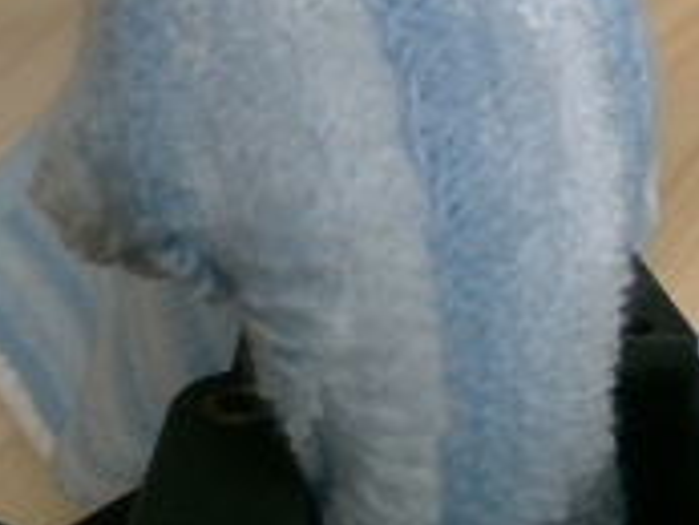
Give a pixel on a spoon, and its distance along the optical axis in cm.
not in frame
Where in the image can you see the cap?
not in this picture
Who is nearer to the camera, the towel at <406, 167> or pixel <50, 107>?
the towel at <406, 167>
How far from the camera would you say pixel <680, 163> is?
roughly 26.5 cm
